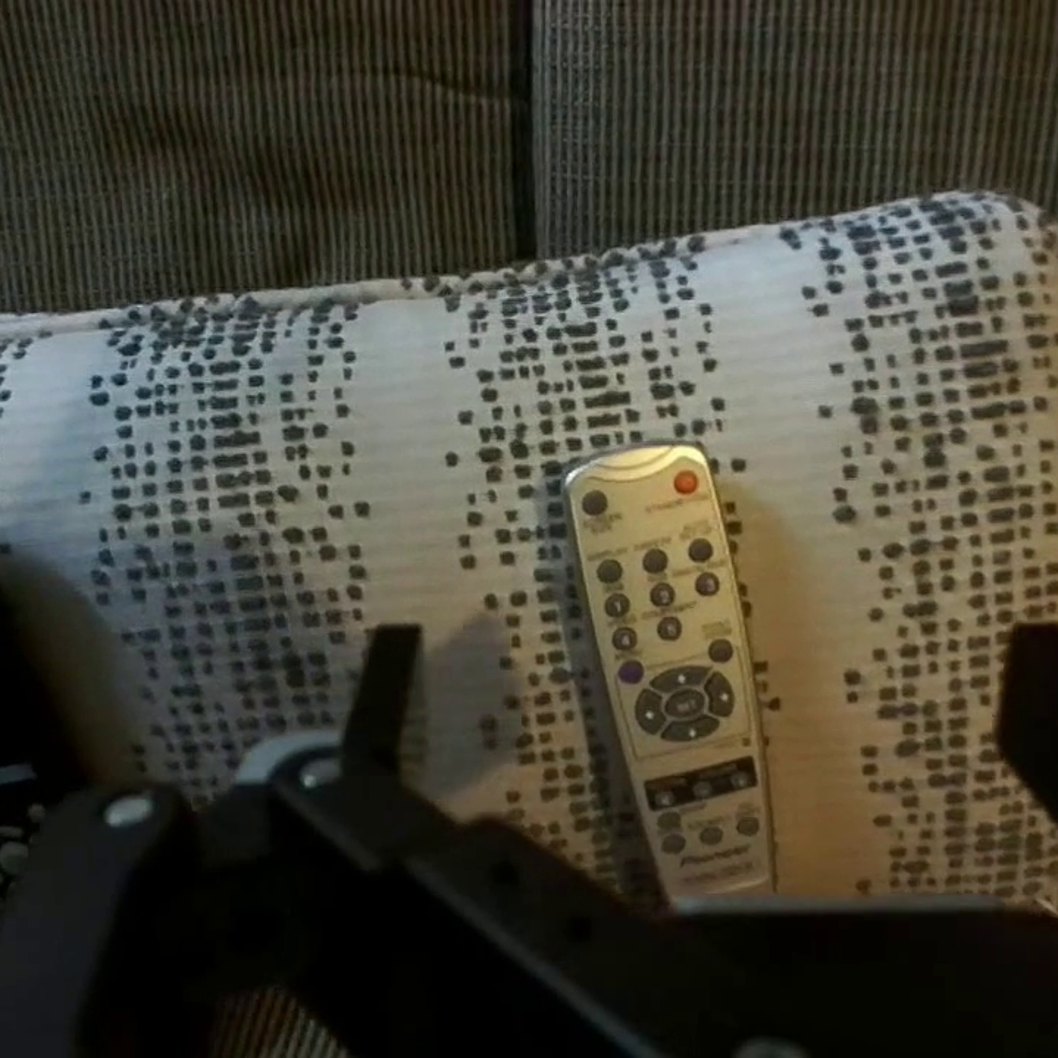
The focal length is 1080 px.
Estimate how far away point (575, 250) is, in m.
0.482
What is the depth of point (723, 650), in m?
0.325
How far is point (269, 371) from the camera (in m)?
0.353
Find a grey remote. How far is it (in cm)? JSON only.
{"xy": [644, 504], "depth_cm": 31.9}
